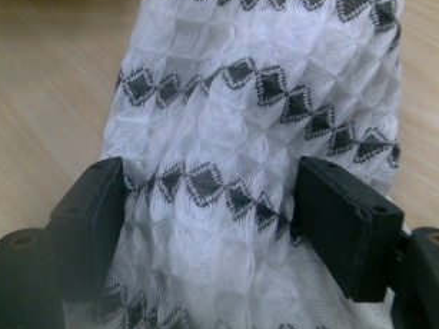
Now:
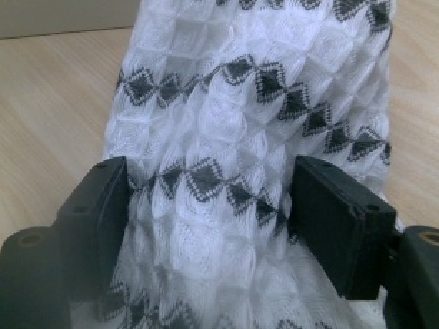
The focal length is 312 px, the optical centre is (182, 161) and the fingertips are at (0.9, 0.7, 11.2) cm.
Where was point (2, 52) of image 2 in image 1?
[10, 53]
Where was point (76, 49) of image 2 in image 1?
[80, 48]
